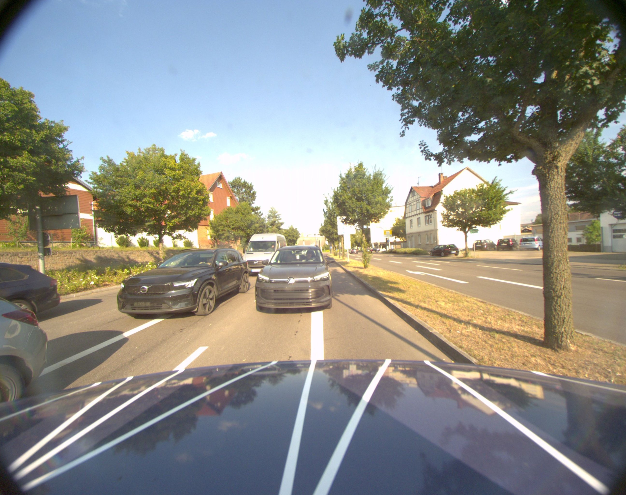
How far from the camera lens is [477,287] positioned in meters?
8.07

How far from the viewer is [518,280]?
30.6 ft

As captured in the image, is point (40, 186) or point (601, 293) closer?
point (601, 293)

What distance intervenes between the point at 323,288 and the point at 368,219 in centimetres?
788

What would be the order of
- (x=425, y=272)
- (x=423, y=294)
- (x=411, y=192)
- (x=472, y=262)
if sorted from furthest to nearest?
(x=411, y=192) → (x=472, y=262) → (x=425, y=272) → (x=423, y=294)

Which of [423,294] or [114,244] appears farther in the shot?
[114,244]

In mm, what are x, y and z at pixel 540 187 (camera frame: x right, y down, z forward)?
(2619, -723, 2549)

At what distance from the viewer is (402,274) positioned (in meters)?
12.2

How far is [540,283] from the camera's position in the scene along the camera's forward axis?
8585 millimetres

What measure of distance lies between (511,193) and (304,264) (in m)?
22.5

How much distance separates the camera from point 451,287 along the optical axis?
8.23 metres

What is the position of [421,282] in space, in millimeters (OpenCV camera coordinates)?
(4587, 1392, 9367)

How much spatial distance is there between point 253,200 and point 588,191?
42743 millimetres

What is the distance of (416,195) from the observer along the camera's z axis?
38528 mm

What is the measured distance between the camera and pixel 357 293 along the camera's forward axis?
25.6 ft

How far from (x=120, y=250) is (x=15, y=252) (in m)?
6.01

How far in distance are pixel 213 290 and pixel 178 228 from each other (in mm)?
13980

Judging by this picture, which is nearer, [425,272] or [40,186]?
[40,186]

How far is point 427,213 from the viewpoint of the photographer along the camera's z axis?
116 ft

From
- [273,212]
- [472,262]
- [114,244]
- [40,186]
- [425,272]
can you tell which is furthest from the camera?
[273,212]

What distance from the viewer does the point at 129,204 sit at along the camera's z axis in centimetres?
1243

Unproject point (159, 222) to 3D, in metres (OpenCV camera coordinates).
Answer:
(-10.86, -1.90, 15.42)

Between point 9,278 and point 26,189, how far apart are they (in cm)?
503
